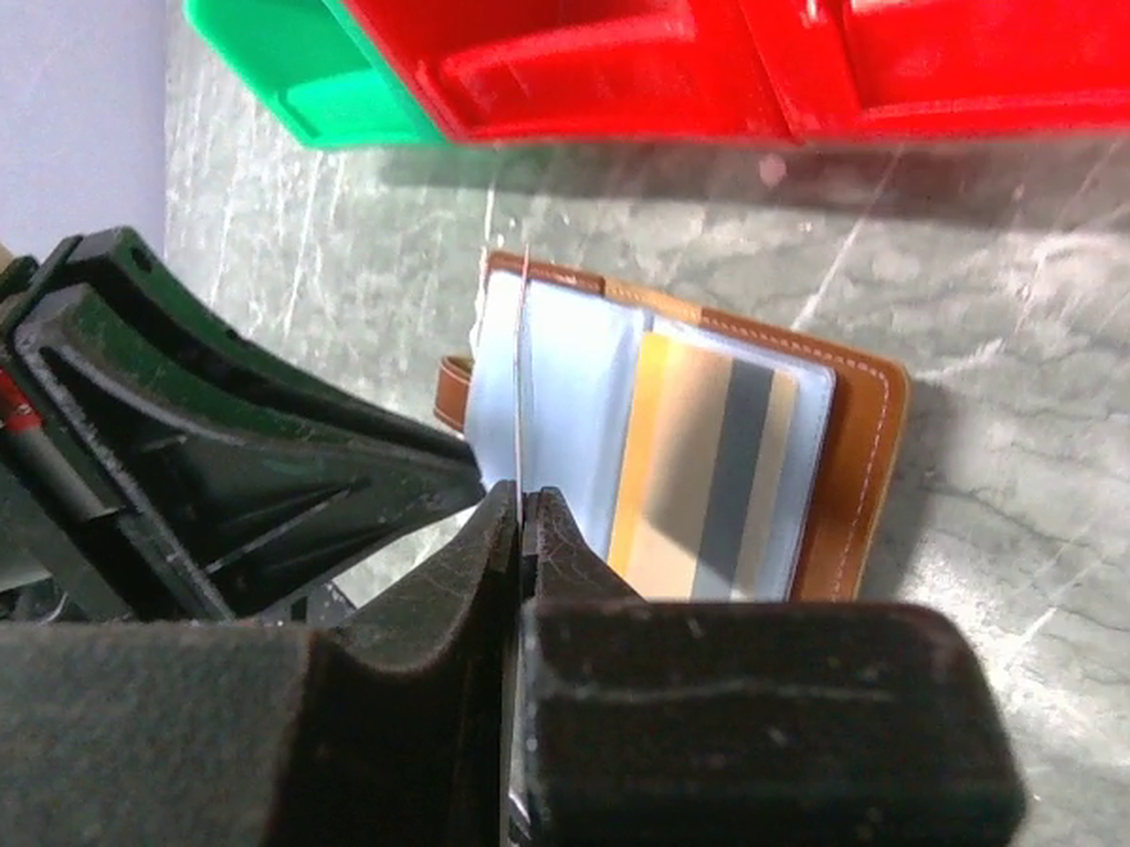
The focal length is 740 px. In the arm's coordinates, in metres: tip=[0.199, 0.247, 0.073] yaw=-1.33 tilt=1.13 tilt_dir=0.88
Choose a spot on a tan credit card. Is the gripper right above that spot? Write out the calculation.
Tan credit card: pixel (708, 429)
Going straight down, the gripper lands at: (711, 470)
Error right in the picture ≈ -0.001 m
Error up in the picture ≈ 0.011 m
Picture right, in the arm's axes = (cos(yaw), sin(yaw)) = (cos(-1.33), sin(-1.33)) = (0.238, -0.971)
Picture up, in the arm's axes = (-sin(yaw), cos(yaw)) = (0.971, 0.238)
Move = error right × picture right + error up × picture up = -0.001 × (0.238, -0.971) + 0.011 × (0.971, 0.238) = (0.010, 0.004) m
Goal = tip + move = (0.199, 0.247) + (0.010, 0.004) = (0.209, 0.251) m
Length of the move = √(0.010² + 0.004²) = 0.011 m
Lined up (within 0.02 m)? 0.011 < 0.02, so yes
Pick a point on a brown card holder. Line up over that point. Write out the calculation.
Brown card holder: pixel (868, 414)
Going straight down, the gripper lands at: (711, 470)
Error right in the picture ≈ 0.039 m
Error up in the picture ≈ 0.017 m
Picture right, in the arm's axes = (cos(yaw), sin(yaw)) = (cos(-1.33), sin(-1.33)) = (0.238, -0.971)
Picture up, in the arm's axes = (-sin(yaw), cos(yaw)) = (0.971, 0.238)
Move = error right × picture right + error up × picture up = 0.039 × (0.238, -0.971) + 0.017 × (0.971, 0.238) = (0.026, -0.034) m
Goal = tip + move = (0.199, 0.247) + (0.026, -0.034) = (0.225, 0.213) m
Length of the move = √(0.026² + (-0.034)²) = 0.043 m
Already lined up (within 0.02 m)? 0.043 ≥ 0.02, so no
